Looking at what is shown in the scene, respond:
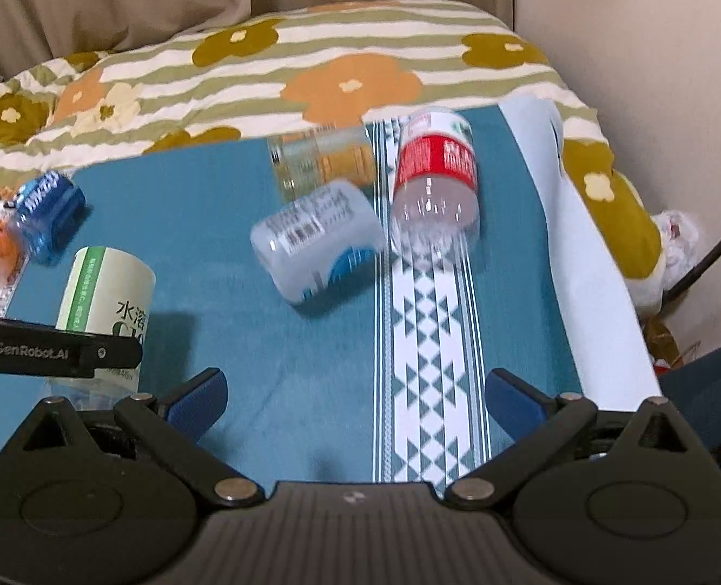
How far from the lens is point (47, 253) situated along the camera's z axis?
1.055 ft

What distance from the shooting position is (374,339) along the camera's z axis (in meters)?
0.264

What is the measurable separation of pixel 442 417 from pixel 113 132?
0.978 metres

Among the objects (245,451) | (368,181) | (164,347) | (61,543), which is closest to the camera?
(61,543)

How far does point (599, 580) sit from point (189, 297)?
310 millimetres

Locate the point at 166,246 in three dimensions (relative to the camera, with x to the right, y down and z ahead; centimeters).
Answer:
(-17.0, -4.0, 32.6)

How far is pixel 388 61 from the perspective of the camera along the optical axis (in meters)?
0.786

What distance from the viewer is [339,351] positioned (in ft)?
0.858

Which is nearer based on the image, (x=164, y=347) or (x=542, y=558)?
(x=542, y=558)

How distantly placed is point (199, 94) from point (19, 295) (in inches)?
26.88

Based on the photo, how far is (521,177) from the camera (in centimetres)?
32.8

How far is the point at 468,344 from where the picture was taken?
25.5 centimetres

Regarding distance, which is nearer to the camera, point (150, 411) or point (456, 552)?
point (456, 552)

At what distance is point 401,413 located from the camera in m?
0.236

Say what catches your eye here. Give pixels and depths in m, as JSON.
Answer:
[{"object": "blue cloth", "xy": [250, 355], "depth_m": 0.266}, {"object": "striped flowered cover", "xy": [347, 74], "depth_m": 0.773}]

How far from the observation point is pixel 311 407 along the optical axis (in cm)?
24.3

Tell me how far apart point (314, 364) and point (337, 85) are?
0.688 metres

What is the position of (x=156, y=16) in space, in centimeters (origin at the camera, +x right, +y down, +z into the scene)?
(-72.0, -97.6, 104.4)
